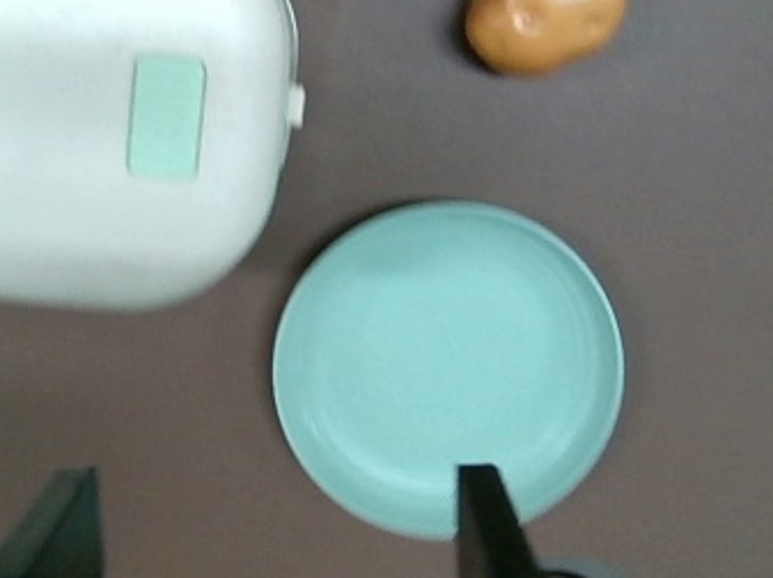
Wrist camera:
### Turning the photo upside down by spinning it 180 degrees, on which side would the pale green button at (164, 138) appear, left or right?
right

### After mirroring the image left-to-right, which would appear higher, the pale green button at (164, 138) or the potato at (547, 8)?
the potato

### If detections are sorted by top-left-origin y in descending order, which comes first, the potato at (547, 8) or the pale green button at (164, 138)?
the pale green button

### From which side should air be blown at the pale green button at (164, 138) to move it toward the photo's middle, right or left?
left

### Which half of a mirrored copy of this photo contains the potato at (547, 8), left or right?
left

